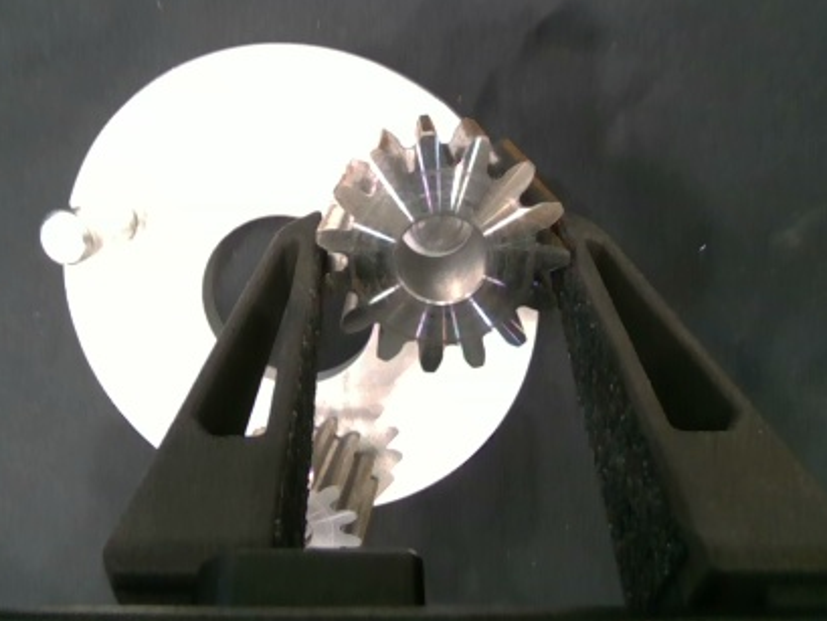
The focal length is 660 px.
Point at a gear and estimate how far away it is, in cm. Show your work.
Position in the image: (427, 231)
Edge pixels: (381, 356), (491, 152)
Apparent size = √((491 - 381)² + (356 - 152)²) = 232 px
Actual size ≈ 3.9 cm
Distance from the camera = focal length · actual size / apparent size = 660 · 3.9 / 232 = 11.1 cm
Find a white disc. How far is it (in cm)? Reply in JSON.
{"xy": [229, 144], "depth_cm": 17.0}
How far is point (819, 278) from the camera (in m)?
0.164
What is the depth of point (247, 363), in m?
0.090
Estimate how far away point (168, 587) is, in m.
0.063
